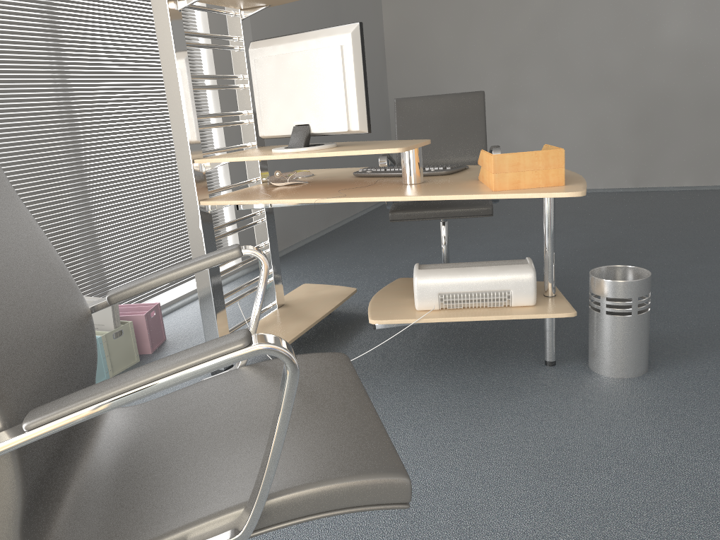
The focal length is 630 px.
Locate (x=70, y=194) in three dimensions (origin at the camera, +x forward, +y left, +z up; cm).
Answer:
(298, 138, 36)

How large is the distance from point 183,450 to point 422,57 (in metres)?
6.03

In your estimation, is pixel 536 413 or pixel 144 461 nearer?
pixel 144 461

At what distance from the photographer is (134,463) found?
1.04 m

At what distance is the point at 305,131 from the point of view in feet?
7.60

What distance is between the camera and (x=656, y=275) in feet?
11.2

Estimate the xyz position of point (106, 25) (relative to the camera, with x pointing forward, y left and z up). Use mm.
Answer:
(3164, 1280, 1232)

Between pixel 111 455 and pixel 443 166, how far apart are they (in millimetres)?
1853

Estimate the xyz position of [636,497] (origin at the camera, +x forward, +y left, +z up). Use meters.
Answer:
(1.61, -0.71, -0.59)

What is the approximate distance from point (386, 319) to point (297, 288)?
1.09 metres

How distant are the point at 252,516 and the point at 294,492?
0.07 metres

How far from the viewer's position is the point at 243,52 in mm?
2672

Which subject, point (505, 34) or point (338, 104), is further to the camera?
point (505, 34)

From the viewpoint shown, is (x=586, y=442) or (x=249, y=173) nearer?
(x=586, y=442)

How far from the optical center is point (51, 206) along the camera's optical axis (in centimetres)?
289

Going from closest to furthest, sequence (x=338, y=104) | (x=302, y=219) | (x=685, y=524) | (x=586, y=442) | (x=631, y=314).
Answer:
(x=685, y=524) → (x=586, y=442) → (x=338, y=104) → (x=631, y=314) → (x=302, y=219)

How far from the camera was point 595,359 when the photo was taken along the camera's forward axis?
7.61 ft

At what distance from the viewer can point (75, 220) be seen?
3.01m

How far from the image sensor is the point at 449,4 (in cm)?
620

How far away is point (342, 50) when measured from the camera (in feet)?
7.12

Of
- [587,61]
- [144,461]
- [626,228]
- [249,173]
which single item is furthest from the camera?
[587,61]

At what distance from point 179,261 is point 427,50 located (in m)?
3.89

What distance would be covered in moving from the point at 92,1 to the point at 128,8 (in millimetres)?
260
